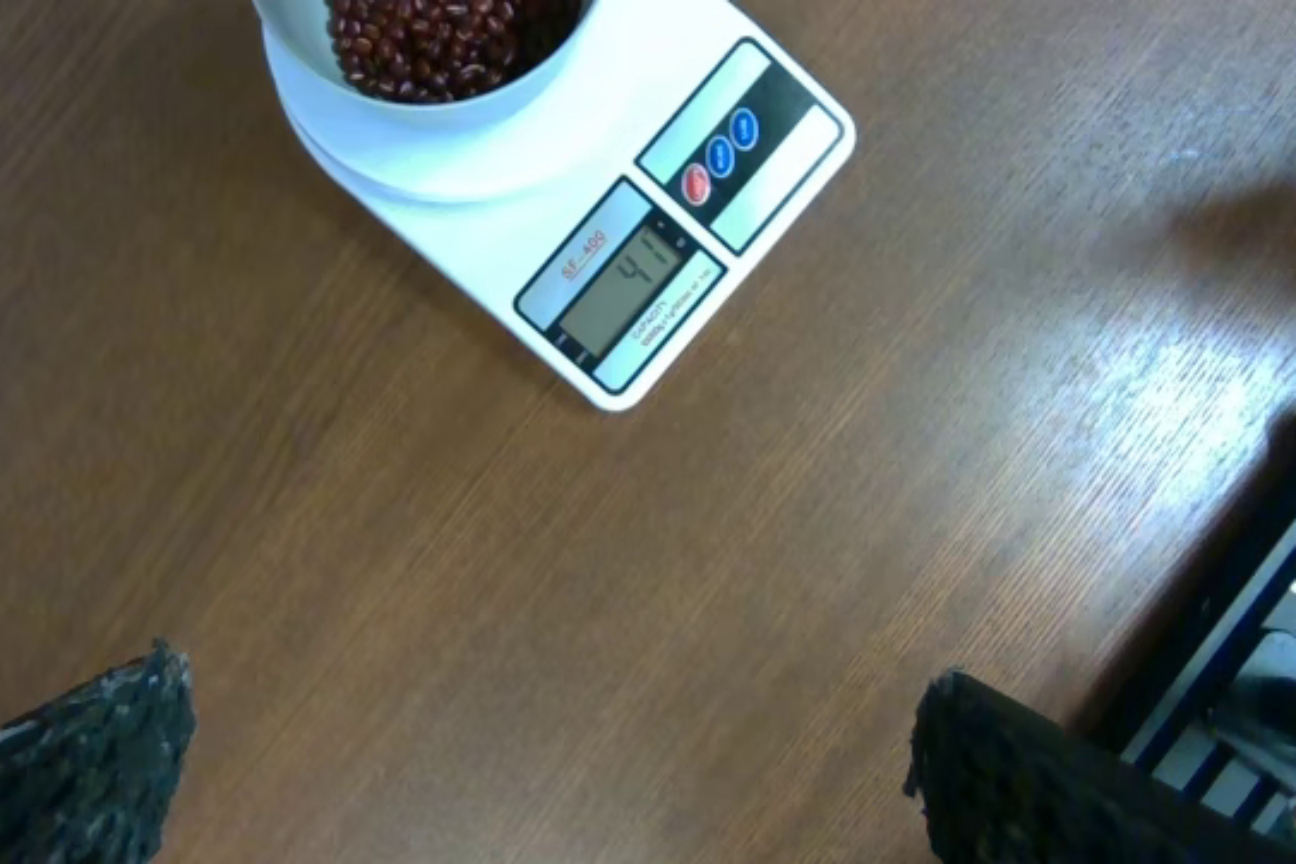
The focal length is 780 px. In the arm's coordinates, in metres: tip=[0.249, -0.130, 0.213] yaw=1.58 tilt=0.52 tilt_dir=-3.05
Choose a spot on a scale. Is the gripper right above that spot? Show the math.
Scale: at (598, 205)
Going straight down, the gripper lands at: (588, 549)
Error right in the picture ≈ 0.004 m
Error up in the picture ≈ 0.135 m
Picture right, in the arm's axes = (cos(yaw), sin(yaw)) = (cos(1.58), sin(1.58)) = (-0.009, 1.000)
Picture up, in the arm's axes = (-sin(yaw), cos(yaw)) = (-1.000, -0.009)
Move = error right × picture right + error up × picture up = 0.004 × (-0.009, 1.000) + 0.135 × (-1.000, -0.009) = (-0.135, 0.003) m
New position = tip + move = (0.249, -0.130) + (-0.135, 0.003) = (0.114, -0.127) m
Distance to move = √((-0.135)² + 0.003²) = 0.135 m
Lined up (within 0.02 m)? 0.135 ≥ 0.02, so no
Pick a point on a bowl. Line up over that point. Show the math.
Bowl: at (294, 34)
Going straight down, the gripper lands at: (588, 549)
Error right in the picture ≈ -0.096 m
Error up in the picture ≈ 0.173 m
Picture right, in the arm's axes = (cos(yaw), sin(yaw)) = (cos(1.58), sin(1.58)) = (-0.009, 1.000)
Picture up, in the arm's axes = (-sin(yaw), cos(yaw)) = (-1.000, -0.009)
Move = error right × picture right + error up × picture up = -0.096 × (-0.009, 1.000) + 0.173 × (-1.000, -0.009) = (-0.172, -0.098) m
New position = tip + move = (0.249, -0.130) + (-0.172, -0.098) = (0.077, -0.228) m
Distance to move = √((-0.172)² + (-0.098)²) = 0.198 m
Lined up before the move (within 0.02 m)? 0.198 ≥ 0.02, so no
